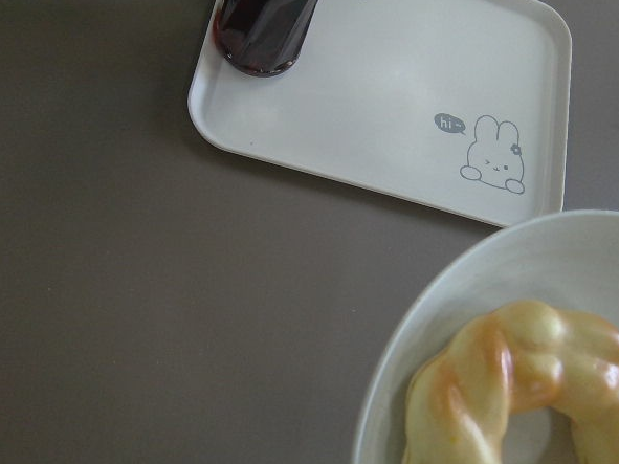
How much distance lies between the surface at <73, 207> and the surface at <177, 395>, point to point? Report lengths in m. A rough figure will do. Leave out the unit.
0.14
Say whether the surface at <295, 247> sits closer to the lens than the surface at <604, 5> does. True or false?
true
Is the distance from the camera to the surface at <73, 207> greater than the distance to the surface at <415, 204>? True or false?
false
Estimate the distance from the camera to the surface at <178, 435>. Report lengths in m. A rough figure will do. Leave out the unit.
0.30
What's the depth to the surface at <140, 118>? Report lengths in m. A rough figure will do. Leave out the unit.
0.34
